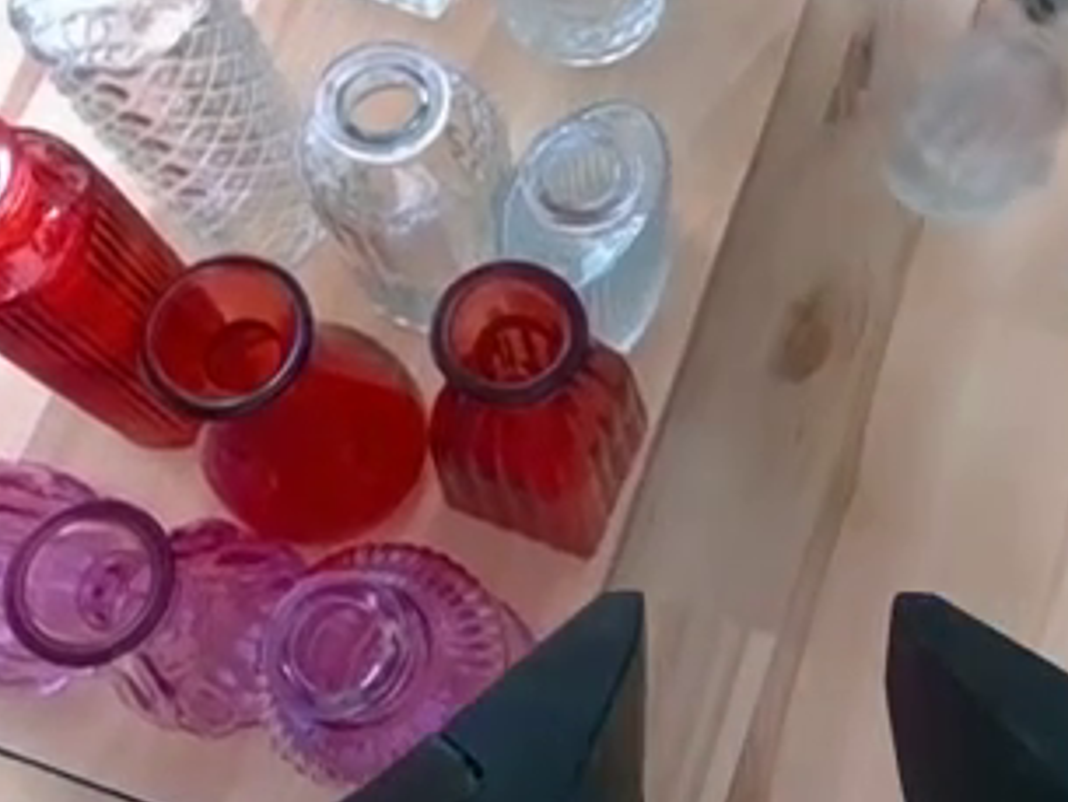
Q1. Determine whether the small red vase at pixel 302,397 is narrower than 73 millimetres.
A1. yes

Q2. How far is the ribbed pink vase at pixel 386,642 to the small red vase at pixel 302,397 (mm)? Digits only.
A2. 94

Q3. Find the distance between the small red vase at pixel 302,397 and the camera. (in mm) Digits only.
A3. 304

